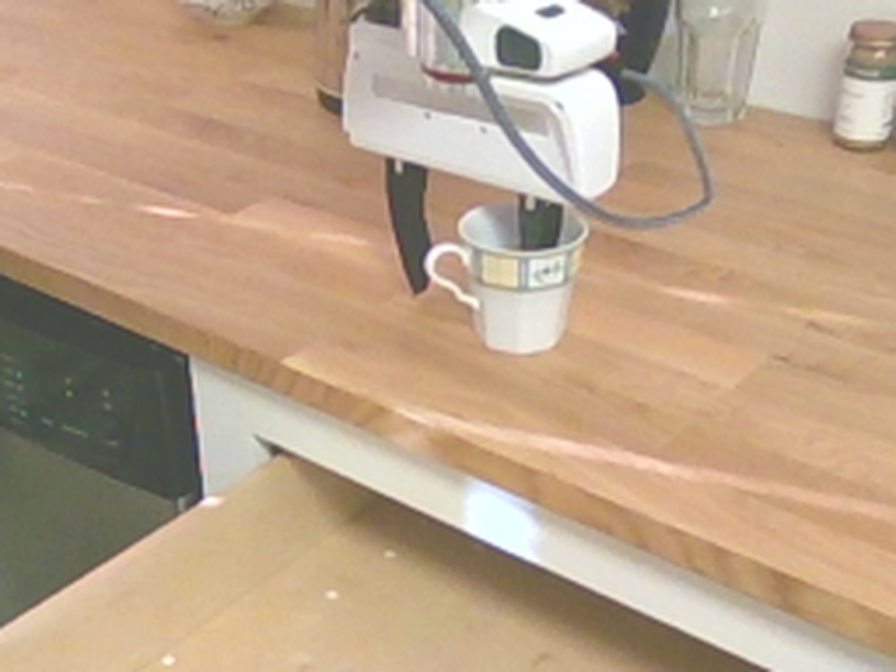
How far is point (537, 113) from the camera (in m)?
0.81
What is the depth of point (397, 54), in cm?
86.4
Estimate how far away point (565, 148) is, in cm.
80.5
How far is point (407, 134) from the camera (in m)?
0.89
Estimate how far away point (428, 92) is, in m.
0.86
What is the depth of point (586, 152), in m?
0.79
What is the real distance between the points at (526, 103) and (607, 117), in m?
0.05
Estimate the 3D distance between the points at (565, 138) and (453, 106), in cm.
8.8
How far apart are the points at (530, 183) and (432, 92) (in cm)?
8.9
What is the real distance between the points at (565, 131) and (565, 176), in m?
0.03
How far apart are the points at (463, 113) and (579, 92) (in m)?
0.09
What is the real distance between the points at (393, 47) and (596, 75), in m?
0.14
